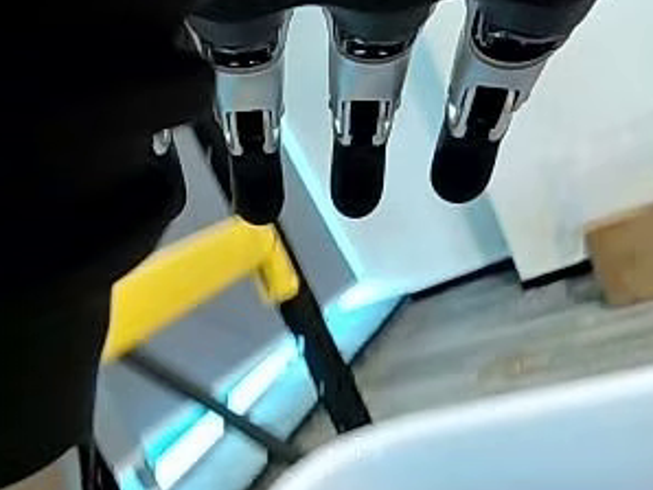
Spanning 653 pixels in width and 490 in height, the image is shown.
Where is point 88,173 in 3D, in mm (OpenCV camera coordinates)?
(-19, -6, 56)

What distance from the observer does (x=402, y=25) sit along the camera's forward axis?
0.440ft

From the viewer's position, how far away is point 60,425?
0.209ft

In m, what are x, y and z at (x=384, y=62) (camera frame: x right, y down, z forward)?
(0.012, -0.039, 0.155)

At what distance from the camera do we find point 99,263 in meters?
0.058

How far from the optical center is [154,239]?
63mm

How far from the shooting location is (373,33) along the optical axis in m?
0.140

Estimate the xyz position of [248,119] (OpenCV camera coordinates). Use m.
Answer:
(-0.019, -0.030, 0.168)

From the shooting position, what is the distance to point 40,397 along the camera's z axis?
0.200 ft

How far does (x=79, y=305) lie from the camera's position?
5.9cm

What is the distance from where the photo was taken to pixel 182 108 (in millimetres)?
62

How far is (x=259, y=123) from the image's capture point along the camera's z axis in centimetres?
17.1
